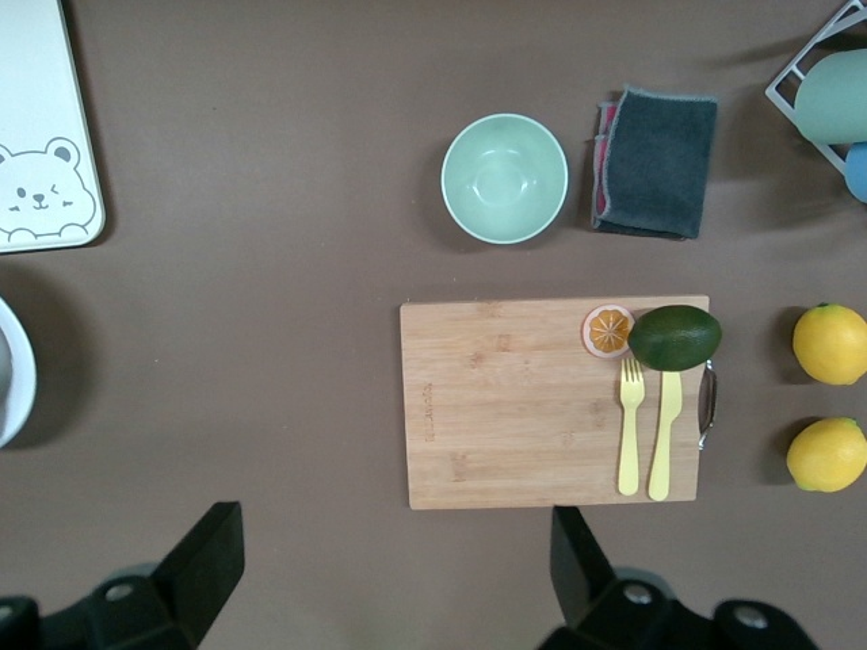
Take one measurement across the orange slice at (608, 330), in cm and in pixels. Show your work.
Real size ≈ 5.7 cm
Opposite edges: (608, 305), (608, 358)
Size in the image = 358 − 305 = 53 px
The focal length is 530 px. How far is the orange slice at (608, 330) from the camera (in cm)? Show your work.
Distance = focal length × real size / size in the image = 530 × 5.7 / 53 = 57.0 cm
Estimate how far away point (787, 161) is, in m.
0.542
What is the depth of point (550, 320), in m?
0.561
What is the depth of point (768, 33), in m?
0.521
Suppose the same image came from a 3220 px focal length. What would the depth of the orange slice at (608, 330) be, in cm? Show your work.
Distance = focal length × real size / size in the image = 3220 × 5.7 / 53 = 346.3 cm
